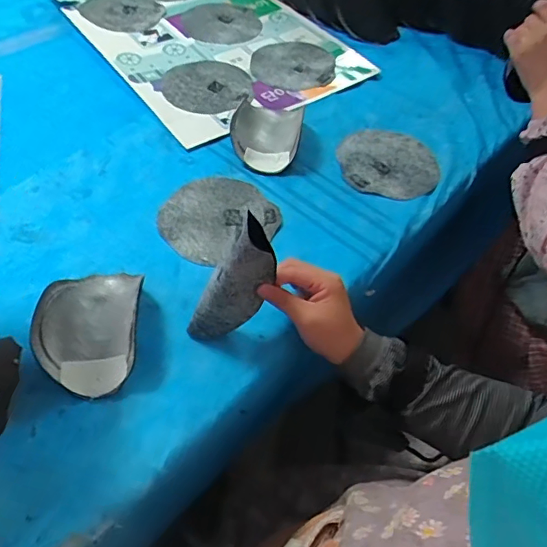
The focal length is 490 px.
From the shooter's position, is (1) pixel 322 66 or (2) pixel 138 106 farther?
(1) pixel 322 66

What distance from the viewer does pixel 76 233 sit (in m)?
0.599

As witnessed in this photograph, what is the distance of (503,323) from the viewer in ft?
2.862

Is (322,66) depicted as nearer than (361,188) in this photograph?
No

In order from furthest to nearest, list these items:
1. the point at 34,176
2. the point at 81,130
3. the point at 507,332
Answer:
the point at 507,332
the point at 81,130
the point at 34,176

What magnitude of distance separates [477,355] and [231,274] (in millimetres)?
634

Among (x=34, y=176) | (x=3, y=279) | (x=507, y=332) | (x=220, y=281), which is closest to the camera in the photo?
(x=220, y=281)

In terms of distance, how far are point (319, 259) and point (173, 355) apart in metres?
0.223

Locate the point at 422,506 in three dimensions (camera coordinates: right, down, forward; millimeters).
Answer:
(102, 159, 333)

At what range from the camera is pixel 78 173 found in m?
0.668

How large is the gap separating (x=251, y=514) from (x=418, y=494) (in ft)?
1.337

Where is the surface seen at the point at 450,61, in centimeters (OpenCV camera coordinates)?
(33.8, -40.3, 92.5)

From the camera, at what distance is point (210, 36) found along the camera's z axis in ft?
3.007

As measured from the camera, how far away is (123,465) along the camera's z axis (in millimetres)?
443

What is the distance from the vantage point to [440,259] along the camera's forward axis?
78.9cm

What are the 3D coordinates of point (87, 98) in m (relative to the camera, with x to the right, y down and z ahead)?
(-0.288, -0.272, 0.763)

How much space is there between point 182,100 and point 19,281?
391 millimetres

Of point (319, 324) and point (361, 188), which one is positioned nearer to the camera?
point (319, 324)

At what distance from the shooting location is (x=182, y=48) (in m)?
0.885

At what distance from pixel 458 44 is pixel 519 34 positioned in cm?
36.7

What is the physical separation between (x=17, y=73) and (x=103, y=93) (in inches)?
6.36

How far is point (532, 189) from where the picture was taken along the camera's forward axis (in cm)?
64.3

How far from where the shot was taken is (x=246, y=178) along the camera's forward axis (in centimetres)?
69.0
